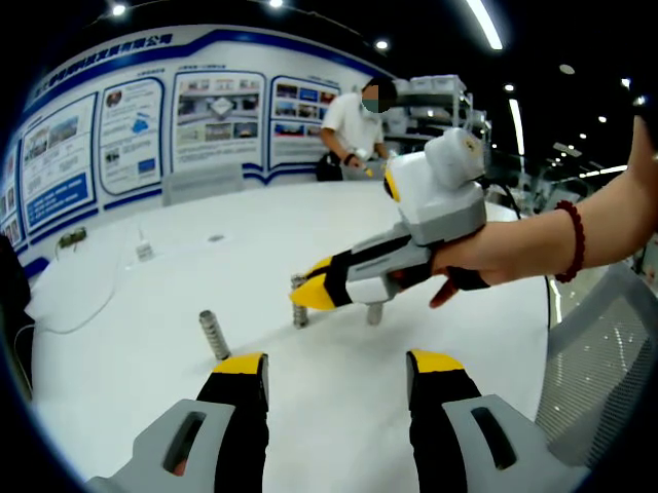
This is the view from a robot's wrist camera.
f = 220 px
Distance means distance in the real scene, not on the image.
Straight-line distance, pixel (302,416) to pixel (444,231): 173 mm.
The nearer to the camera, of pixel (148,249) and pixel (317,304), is pixel (317,304).
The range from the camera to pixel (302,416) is 133 mm.
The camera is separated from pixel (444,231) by 134 mm.
